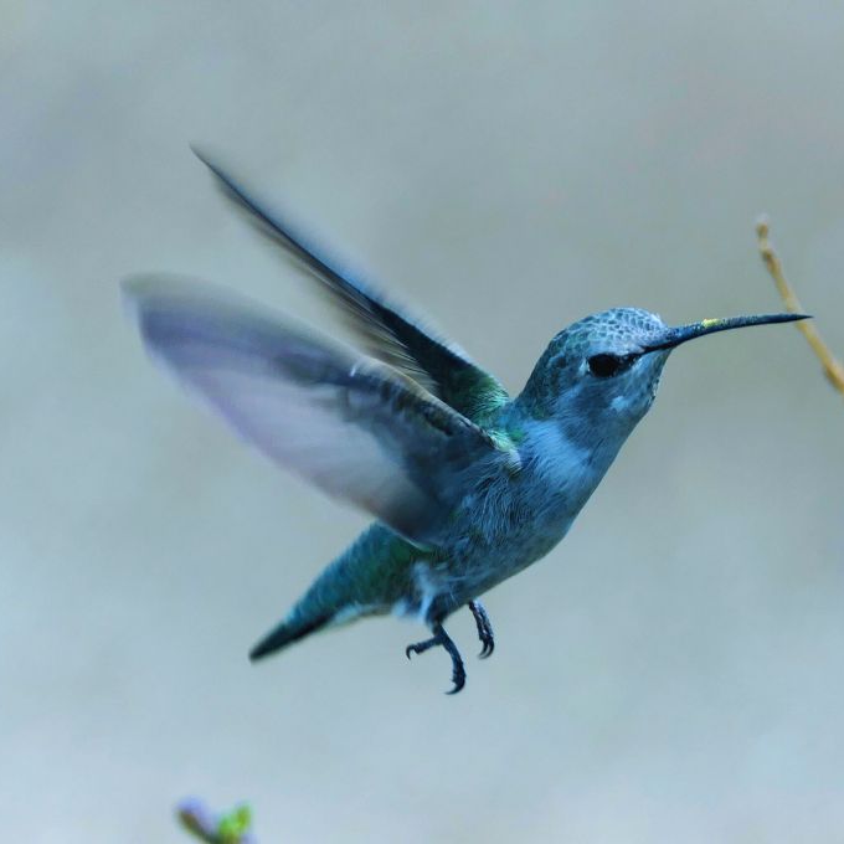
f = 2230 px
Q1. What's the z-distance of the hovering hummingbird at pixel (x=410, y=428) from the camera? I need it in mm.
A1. 326 mm

